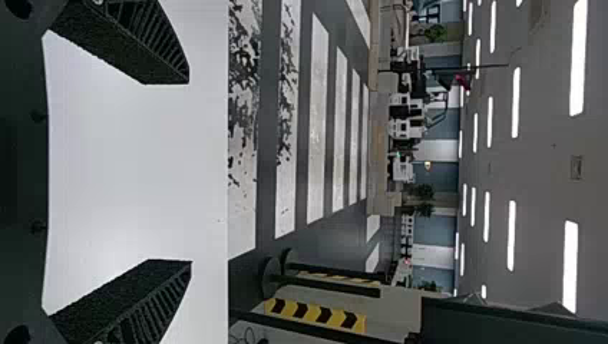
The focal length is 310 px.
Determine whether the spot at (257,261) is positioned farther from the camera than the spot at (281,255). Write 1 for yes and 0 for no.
0
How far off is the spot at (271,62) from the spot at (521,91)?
A string stretched from the spot at (521,91) to the spot at (271,62) would measure 5.00m.
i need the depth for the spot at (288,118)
The camera's distance to the spot at (288,118) comes out to 2.85m.
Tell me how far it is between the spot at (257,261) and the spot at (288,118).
The direct distance between the spot at (257,261) and the spot at (288,118) works out to 1.28m.
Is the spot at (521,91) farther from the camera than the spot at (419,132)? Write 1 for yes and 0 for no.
0
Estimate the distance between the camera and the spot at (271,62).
From the lens, the spot at (271,62) is about 2.50m away.
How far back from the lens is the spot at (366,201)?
The range from the camera to the spot at (366,201) is 6.59m.
